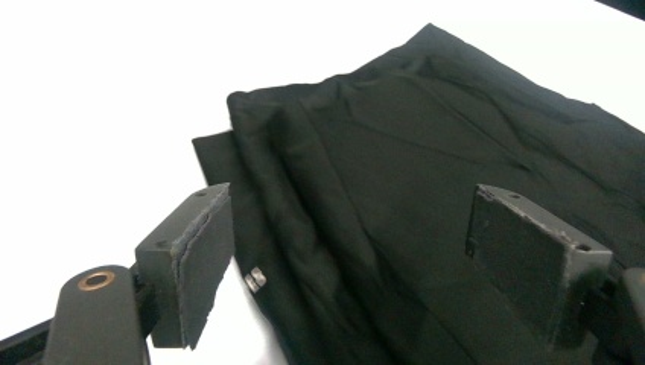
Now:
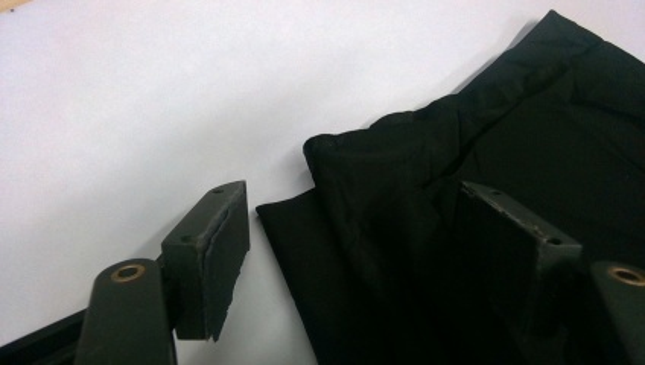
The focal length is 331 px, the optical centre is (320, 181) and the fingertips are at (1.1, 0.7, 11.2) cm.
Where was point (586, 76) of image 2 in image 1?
[444, 61]
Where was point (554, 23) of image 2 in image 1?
[429, 31]
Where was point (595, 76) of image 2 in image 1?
[451, 61]
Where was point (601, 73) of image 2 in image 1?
[455, 59]
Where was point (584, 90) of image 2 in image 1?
[442, 70]
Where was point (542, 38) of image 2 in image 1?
[419, 41]
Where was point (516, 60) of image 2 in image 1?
[397, 54]
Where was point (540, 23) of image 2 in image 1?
[420, 31]
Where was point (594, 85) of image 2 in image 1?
[447, 69]
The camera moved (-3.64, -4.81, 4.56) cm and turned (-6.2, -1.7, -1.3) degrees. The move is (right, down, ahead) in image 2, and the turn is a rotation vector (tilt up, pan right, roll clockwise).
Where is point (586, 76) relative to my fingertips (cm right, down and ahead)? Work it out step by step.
In image 1: (444, 61)
Lens distortion: small
Corrected for the turn = (444, 61) rotated by (6.2, 1.7, 1.3) degrees = (465, 20)
Parallax in x = 465 - 586 = -121 px
Pixels from centre = 465 - 320 = 145 px
Depth = (focal length * move right - pixels from centre * move ahead) / parallax = (331 * (-3.64) - 145 * 4.56) / (-121) = (-1204.84 - 661.2) / (-121) = -1866.04 / (-121) = 15.4 cm
Right of the camera ≈ 12.5 cm
Down from the camera ≈ -5.0 cm
Offset = (right, down, depth) - fingertips = (12.5, -5.0, 15.4) - (1.1, 0.7, 11.2) = (11.4, -5.7, 4.2) cm
If I closed now, would that point be between the fingertips? no
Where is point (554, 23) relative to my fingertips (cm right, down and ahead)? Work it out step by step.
In image 1: (429, 31)
Lens distortion: small
Corrected for the turn = (429, 31) rotated by (6.2, 1.7, 1.3) degrees = (451, -14)
Parallax in x = 451 - 554 = -103 px
Pixels from centre = 451 - 320 = 131 px
Depth = (focal length * move right - pixels from centre * move ahead) / parallax = (331 * (-3.64) - 131 * 4.56) / (-103) = (-1204.84 - 597.36) / (-103) = -1802.2 / (-103) = 17.5 cm
Right of the camera ≈ 12.5 cm
Down from the camera ≈ -8.5 cm
Offset = (right, down, depth) - fingertips = (12.5, -8.5, 17.5) - (1.1, 0.7, 11.2) = (11.4, -9.2, 6.3) cm
If I closed now, would that point be between the fingertips? no
